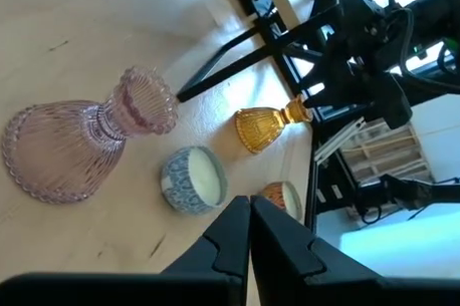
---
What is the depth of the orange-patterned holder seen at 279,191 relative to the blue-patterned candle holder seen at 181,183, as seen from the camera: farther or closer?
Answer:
Farther
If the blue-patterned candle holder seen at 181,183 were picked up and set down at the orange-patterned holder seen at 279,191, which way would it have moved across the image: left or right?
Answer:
Right
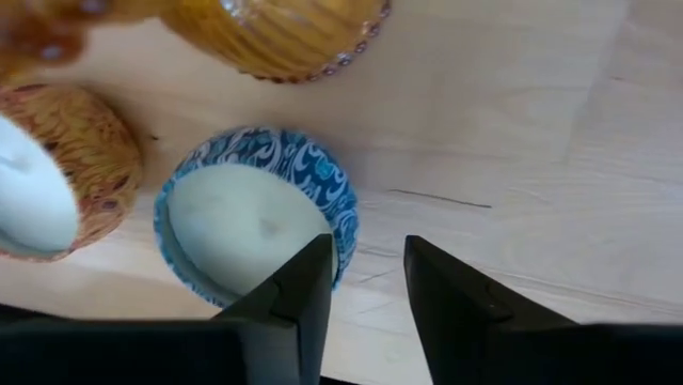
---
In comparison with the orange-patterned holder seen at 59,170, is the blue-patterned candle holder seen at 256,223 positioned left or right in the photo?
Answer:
Right
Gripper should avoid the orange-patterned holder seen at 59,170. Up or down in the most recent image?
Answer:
Down
